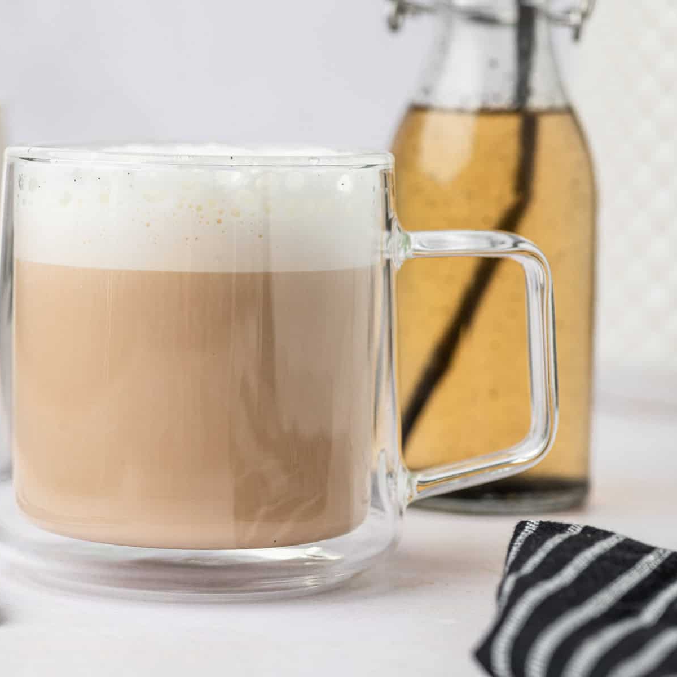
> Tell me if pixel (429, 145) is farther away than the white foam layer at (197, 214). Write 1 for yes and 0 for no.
1
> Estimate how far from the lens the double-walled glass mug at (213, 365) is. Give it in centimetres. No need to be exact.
44 centimetres
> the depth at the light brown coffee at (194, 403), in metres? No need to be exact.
0.44 metres
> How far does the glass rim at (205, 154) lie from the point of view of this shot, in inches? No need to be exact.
18 inches
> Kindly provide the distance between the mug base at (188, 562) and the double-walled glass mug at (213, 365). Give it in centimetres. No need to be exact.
4 centimetres
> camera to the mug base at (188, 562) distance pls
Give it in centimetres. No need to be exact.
45 centimetres
